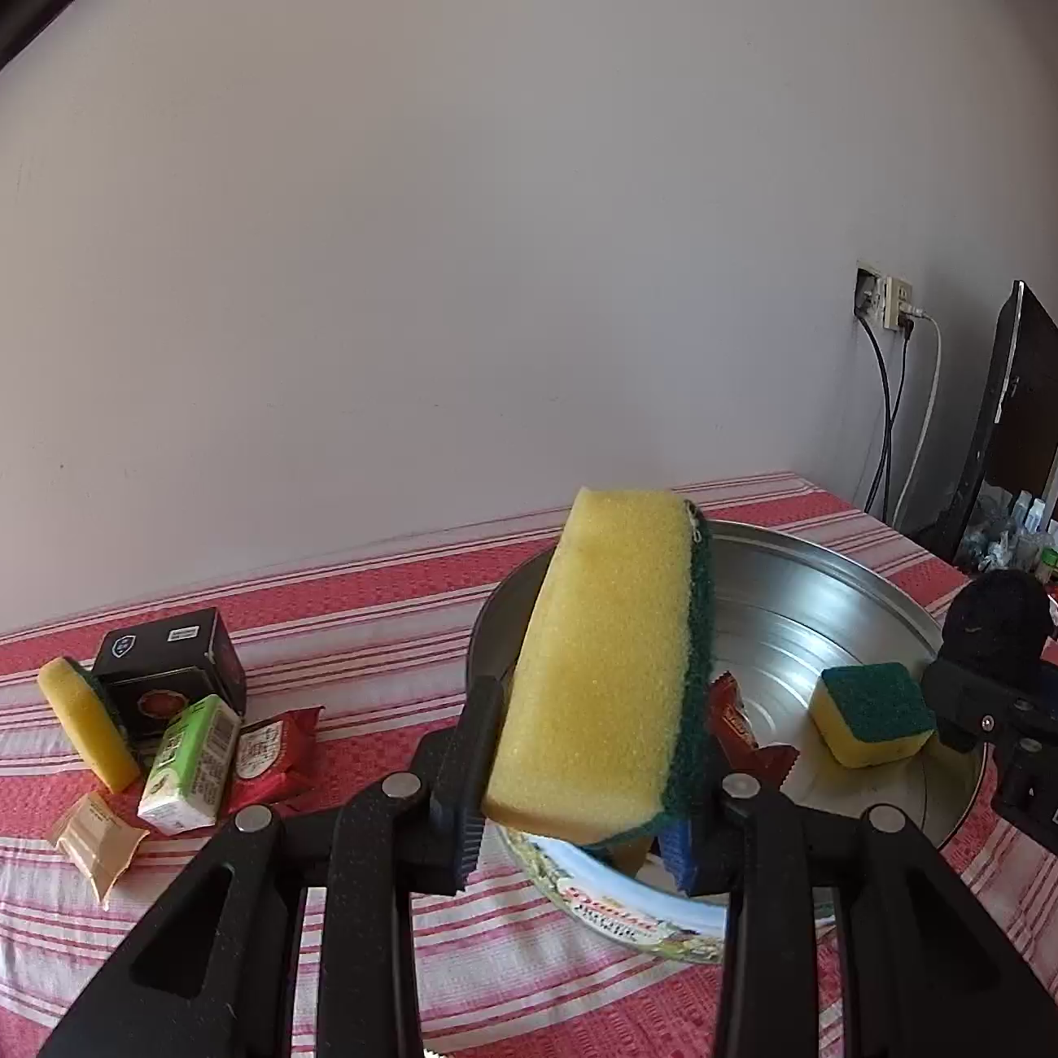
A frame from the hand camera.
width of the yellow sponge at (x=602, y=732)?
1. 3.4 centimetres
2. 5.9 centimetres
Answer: 1
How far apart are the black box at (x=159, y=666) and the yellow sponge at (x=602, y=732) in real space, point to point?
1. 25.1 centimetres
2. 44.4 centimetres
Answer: 1
